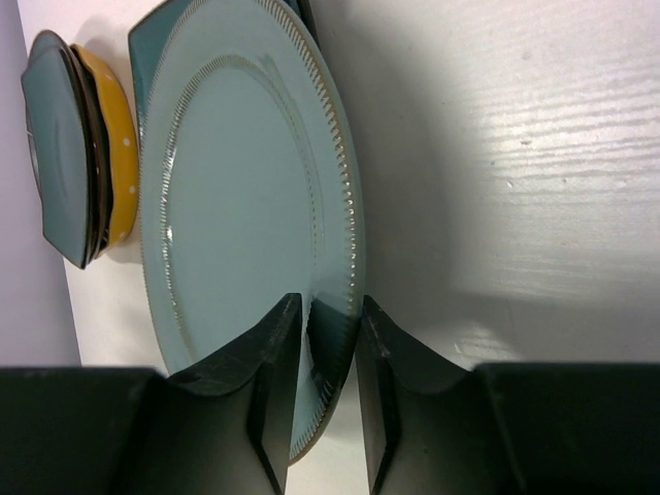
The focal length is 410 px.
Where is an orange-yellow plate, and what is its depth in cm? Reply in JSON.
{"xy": [116, 155], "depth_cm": 31.5}
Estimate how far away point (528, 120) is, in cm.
12.5
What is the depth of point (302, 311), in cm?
15.4
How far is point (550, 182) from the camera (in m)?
0.123
